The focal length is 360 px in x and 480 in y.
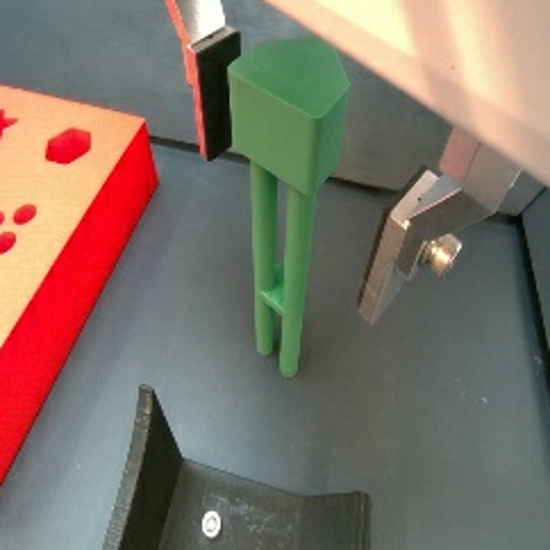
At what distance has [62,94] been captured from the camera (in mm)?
354

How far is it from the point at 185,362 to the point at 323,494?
108mm

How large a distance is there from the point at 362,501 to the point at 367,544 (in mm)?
13

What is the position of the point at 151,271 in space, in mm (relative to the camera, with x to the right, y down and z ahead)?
(-96, -2, 274)

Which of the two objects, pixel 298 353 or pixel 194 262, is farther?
pixel 194 262

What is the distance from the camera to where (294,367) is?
0.746ft

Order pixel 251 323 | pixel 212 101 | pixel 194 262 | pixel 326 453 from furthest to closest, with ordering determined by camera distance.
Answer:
pixel 194 262 > pixel 251 323 > pixel 326 453 > pixel 212 101

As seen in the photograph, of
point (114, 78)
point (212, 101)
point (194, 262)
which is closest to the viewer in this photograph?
point (212, 101)

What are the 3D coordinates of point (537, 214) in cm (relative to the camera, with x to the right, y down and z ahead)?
(21.3, -3.7, 29.2)

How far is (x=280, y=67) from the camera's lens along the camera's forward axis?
5.05 inches

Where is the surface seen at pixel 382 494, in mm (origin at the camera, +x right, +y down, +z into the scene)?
(61, 94, 202)

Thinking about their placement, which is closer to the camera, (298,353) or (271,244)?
(271,244)

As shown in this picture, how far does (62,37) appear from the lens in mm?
346

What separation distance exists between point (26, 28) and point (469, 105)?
43.6 centimetres

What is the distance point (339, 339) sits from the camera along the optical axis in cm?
24.9

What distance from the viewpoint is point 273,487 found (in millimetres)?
197

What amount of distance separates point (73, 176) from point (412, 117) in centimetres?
26.7

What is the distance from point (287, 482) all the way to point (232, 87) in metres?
0.161

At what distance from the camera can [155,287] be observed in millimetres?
267

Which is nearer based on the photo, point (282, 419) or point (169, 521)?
point (169, 521)

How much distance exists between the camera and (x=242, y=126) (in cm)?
13.7

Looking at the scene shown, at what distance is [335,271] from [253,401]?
0.333 ft

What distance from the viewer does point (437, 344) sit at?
25.0 cm
